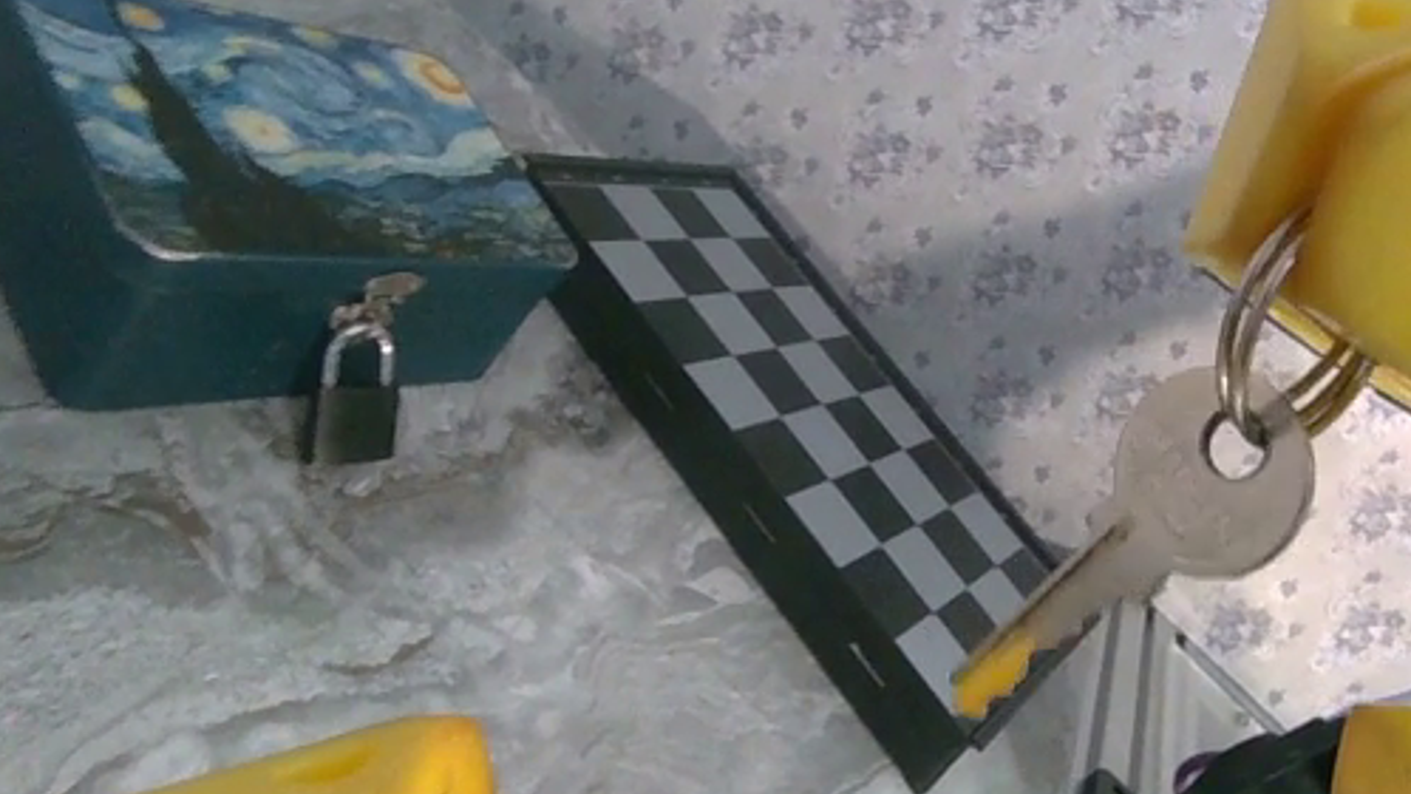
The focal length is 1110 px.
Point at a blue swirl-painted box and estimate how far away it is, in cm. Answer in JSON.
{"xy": [194, 171], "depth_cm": 34.1}
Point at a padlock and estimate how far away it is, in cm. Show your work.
Pixel: (352, 423)
Endpoints: (346, 463), (362, 322)
Size in pixels = √((362 - 346)² + (463 - 322)²) = 142 px
Real size ≈ 5.1 cm
Depth = focal length · real size / size in pixels = 1110 · 5.1 / 142 = 39.9 cm
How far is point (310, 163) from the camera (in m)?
0.380
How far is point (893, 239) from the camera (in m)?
0.722
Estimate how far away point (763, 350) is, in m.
0.579
